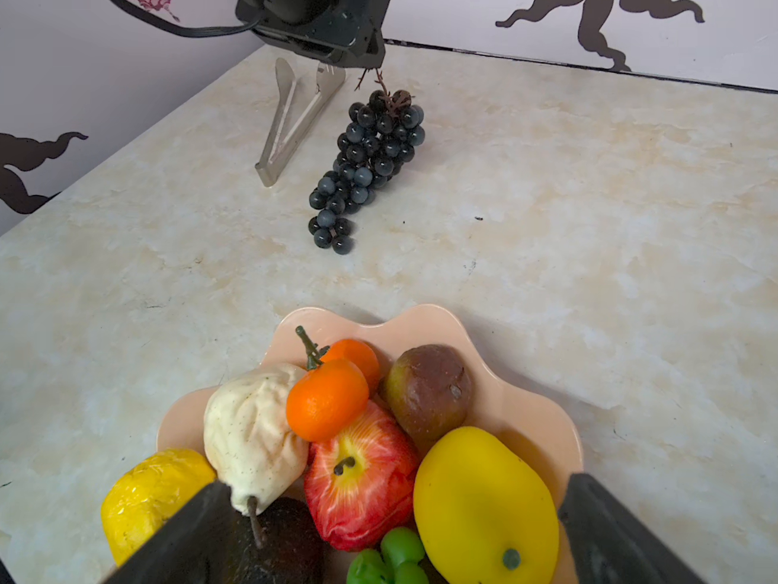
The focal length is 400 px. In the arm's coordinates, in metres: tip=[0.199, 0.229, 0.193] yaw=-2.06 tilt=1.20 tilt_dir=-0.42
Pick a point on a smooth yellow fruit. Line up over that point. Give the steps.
Smooth yellow fruit: pixel (484, 519)
Going straight down, the gripper lands at: (433, 562)
Gap right in the image ≈ 0.023 m
Gap up in the image ≈ 0.011 m
Image right, in the arm's axes = (cos(yaw), sin(yaw)) = (cos(-2.06), sin(-2.06)) = (-0.470, -0.883)
Image up, in the arm's axes = (-sin(yaw), cos(yaw)) = (0.883, -0.470)
Move = gap right · image right + gap up · image up = 0.023 · (-0.470, -0.883) + 0.011 · (0.883, -0.470) = (-0.001, -0.025) m
Goal = tip + move = (0.199, 0.229) + (-0.001, -0.025) = (0.198, 0.204) m
Distance to move = √((-0.001)² + (-0.025)²) = 0.025 m
Already lined up (within 0.02 m)? 0.025 ≥ 0.02, so no
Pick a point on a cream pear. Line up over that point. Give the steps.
Cream pear: pixel (247, 431)
Going straight down, the gripper lands at: (433, 562)
Gap right in the image ≈ -0.089 m
Gap up in the image ≈ 0.051 m
Image right, in the arm's axes = (cos(yaw), sin(yaw)) = (cos(-2.06), sin(-2.06)) = (-0.470, -0.883)
Image up, in the arm's axes = (-sin(yaw), cos(yaw)) = (0.883, -0.470)
Move = gap right · image right + gap up · image up = -0.089 · (-0.470, -0.883) + 0.051 · (0.883, -0.470) = (0.087, 0.055) m
Goal = tip + move = (0.199, 0.229) + (0.087, 0.055) = (0.286, 0.284) m
Distance to move = √(0.087² + 0.055²) = 0.103 m
Already lined up (within 0.02 m)? 0.103 ≥ 0.02, so no
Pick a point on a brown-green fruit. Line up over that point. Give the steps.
Brown-green fruit: pixel (429, 391)
Going straight down, the gripper lands at: (433, 562)
Gap right in the image ≈ 0.002 m
Gap up in the image ≈ 0.073 m
Image right, in the arm's axes = (cos(yaw), sin(yaw)) = (cos(-2.06), sin(-2.06)) = (-0.470, -0.883)
Image up, in the arm's axes = (-sin(yaw), cos(yaw)) = (0.883, -0.470)
Move = gap right · image right + gap up · image up = 0.002 · (-0.470, -0.883) + 0.073 · (0.883, -0.470) = (0.064, -0.036) m
Goal = tip + move = (0.199, 0.229) + (0.064, -0.036) = (0.263, 0.193) m
Distance to move = √(0.064² + (-0.036)²) = 0.073 m
Already lined up (within 0.02 m)? 0.073 ≥ 0.02, so no
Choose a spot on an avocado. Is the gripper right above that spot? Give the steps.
Avocado: pixel (275, 568)
Going straight down, the gripper lands at: (433, 562)
Gap right in the image ≈ -0.072 m
Gap up in the image ≈ 0.000 m
Image right, in the arm's axes = (cos(yaw), sin(yaw)) = (cos(-2.06), sin(-2.06)) = (-0.470, -0.883)
Image up, in the arm's axes = (-sin(yaw), cos(yaw)) = (0.883, -0.470)
Move = gap right · image right + gap up · image up = -0.072 · (-0.470, -0.883) + 0.000 · (0.883, -0.470) = (0.034, 0.064) m
Goal = tip + move = (0.199, 0.229) + (0.034, 0.064) = (0.233, 0.293) m
Distance to move = √(0.034² + 0.064²) = 0.072 m
Lined up (within 0.02 m)? 0.072 ≥ 0.02, so no
